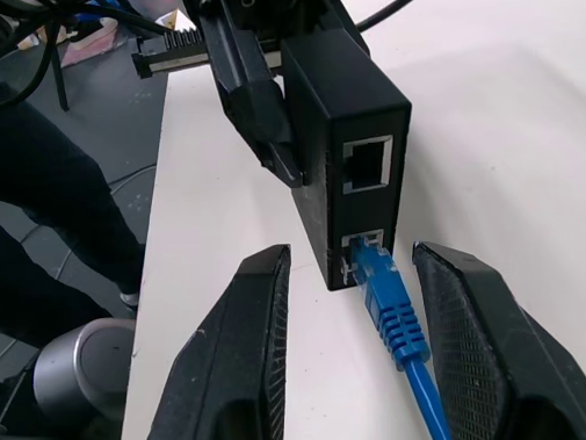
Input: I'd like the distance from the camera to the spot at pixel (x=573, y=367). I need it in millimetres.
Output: Around 61 mm.
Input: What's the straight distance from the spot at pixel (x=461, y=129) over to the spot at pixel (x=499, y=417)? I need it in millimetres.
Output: Around 207 mm.
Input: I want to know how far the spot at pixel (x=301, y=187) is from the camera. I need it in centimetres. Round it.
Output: Around 14 cm.
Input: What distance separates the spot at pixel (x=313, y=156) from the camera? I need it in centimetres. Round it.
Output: Around 12 cm.
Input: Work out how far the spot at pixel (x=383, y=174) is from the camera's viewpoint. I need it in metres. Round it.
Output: Around 0.11 m.
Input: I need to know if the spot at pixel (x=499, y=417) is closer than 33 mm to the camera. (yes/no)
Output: No.
